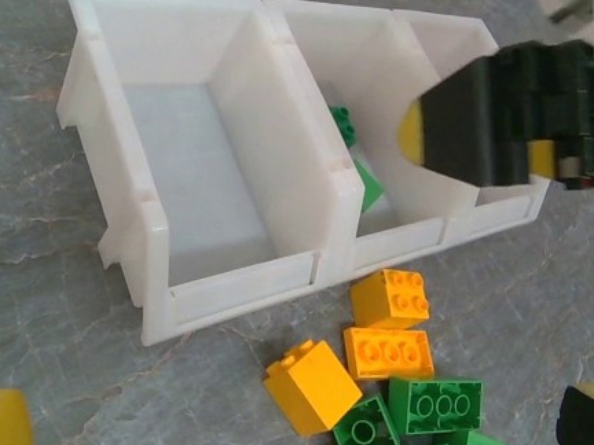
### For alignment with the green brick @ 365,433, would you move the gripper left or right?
right

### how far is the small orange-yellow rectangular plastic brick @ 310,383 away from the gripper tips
20.6 centimeters

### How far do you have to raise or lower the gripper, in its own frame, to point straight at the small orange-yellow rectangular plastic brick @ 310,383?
down 13.7 centimeters

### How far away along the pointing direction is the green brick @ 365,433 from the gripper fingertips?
15.3 centimeters

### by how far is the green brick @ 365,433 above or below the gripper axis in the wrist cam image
down 17.3 centimeters

